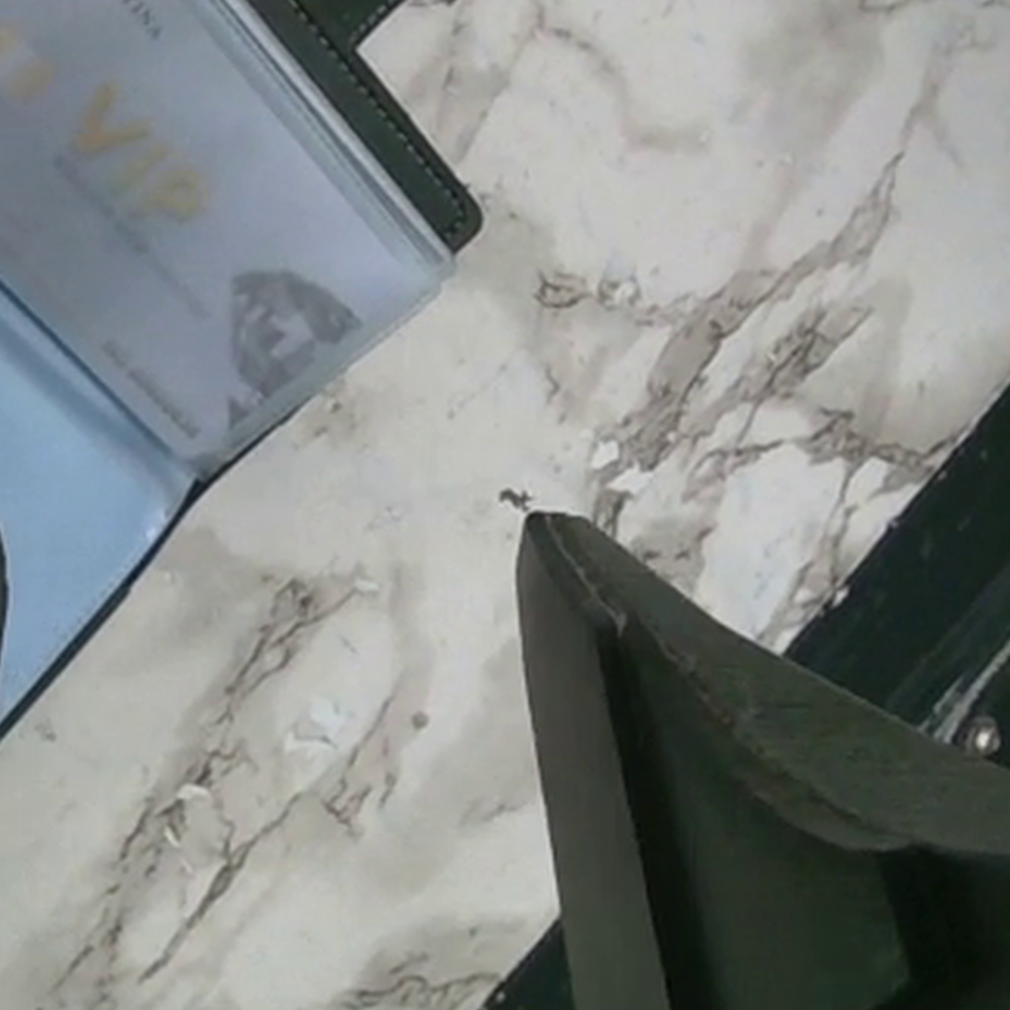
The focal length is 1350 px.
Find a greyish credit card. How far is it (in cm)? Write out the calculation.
Location: (85, 107)
Edge pixels: (14, 293), (285, 55)
Span in pixels = √((285 - 14)² + (293 - 55)²) = 361 px
Real span ≈ 6.1 cm
Depth = focal length · real span / span in pixels = 1350 · 6.1 / 361 = 22.8 cm
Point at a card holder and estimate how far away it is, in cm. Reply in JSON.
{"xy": [69, 225], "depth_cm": 22.9}
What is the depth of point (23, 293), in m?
0.232
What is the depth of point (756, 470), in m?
0.338
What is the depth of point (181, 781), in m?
0.270
